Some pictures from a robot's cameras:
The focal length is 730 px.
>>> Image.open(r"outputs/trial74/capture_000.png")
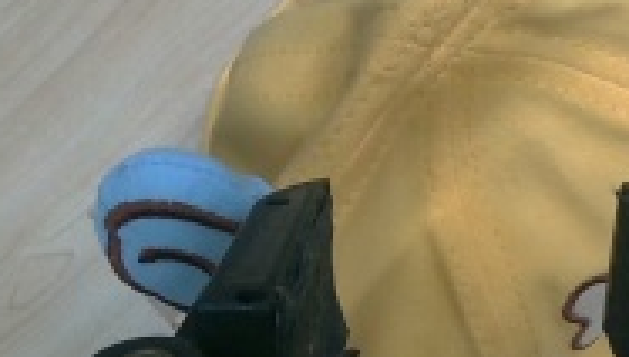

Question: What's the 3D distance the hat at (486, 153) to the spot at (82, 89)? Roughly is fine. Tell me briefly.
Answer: Just about 197 millimeters.

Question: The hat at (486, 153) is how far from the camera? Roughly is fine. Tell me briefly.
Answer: Roughly 159 millimeters.

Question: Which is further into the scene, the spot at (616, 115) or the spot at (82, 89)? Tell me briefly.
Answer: The spot at (82, 89) is further away.

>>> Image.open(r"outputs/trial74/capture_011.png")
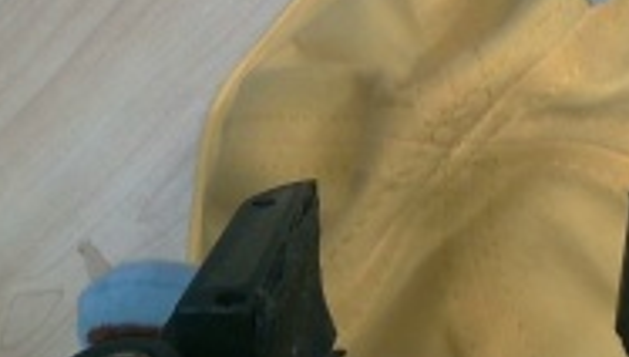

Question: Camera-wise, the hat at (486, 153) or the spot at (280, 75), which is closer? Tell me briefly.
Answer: The hat at (486, 153) is nearer.

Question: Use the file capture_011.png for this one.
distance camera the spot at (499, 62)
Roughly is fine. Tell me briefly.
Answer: It's about 117 millimeters away.

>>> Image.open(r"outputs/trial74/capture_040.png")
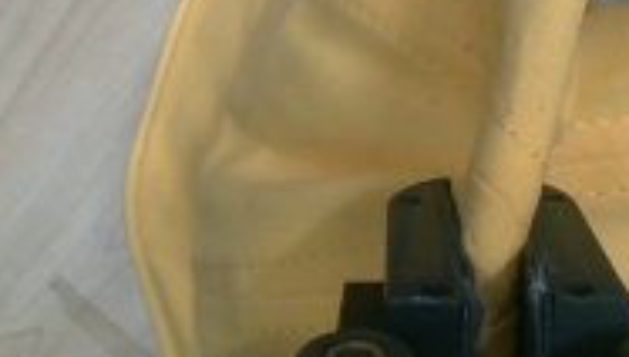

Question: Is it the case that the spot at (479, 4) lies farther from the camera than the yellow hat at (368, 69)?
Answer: No

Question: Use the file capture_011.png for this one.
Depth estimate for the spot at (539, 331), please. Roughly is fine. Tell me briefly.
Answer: Approximately 141 millimeters.

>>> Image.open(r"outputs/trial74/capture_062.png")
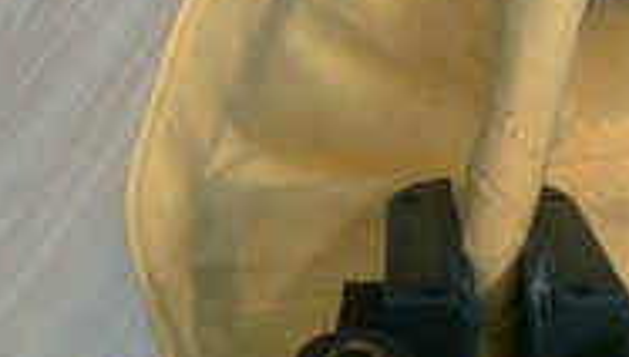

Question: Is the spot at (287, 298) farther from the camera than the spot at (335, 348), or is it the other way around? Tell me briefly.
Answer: Farther: the spot at (287, 298)

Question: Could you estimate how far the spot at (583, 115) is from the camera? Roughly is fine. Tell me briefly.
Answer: I'd say 125 millimeters.

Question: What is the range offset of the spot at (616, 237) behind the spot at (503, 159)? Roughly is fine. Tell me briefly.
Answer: The spot at (616, 237) is 32 millimeters farther back.

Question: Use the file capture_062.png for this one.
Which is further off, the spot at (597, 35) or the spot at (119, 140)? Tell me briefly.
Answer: Farther: the spot at (119, 140)

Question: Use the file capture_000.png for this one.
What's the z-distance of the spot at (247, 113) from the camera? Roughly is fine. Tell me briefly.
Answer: Around 186 millimeters.

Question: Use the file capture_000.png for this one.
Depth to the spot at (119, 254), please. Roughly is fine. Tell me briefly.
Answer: It's about 157 millimeters away.

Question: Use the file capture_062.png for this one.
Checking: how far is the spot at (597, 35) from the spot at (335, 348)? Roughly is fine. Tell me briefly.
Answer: Approximately 80 millimeters.

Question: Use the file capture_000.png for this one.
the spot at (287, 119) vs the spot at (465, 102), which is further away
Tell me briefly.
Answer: The spot at (287, 119) is further.

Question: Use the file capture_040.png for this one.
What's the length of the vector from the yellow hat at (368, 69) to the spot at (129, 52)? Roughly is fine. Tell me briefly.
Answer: Best guess: 148 millimeters.

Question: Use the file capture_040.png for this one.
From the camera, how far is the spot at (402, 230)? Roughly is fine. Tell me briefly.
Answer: About 97 millimeters from the camera.

